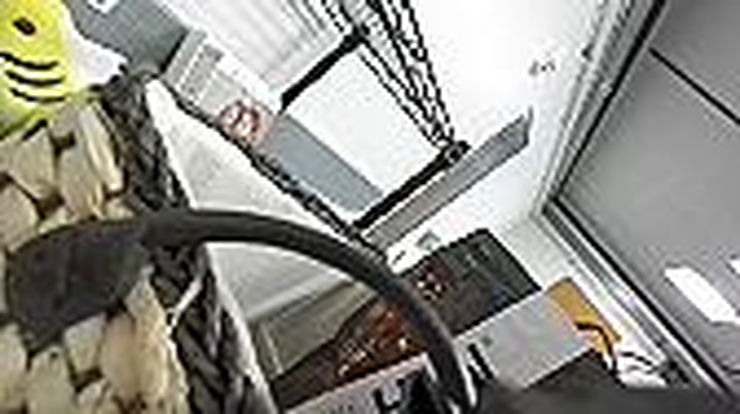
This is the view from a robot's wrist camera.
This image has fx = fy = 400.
the surface at (693, 37) distance to camera (meters): 1.46
distance from camera to the surface at (588, 19) (meters): 1.26
measured distance the surface at (693, 37) to the surface at (588, 19) (meters): 0.55
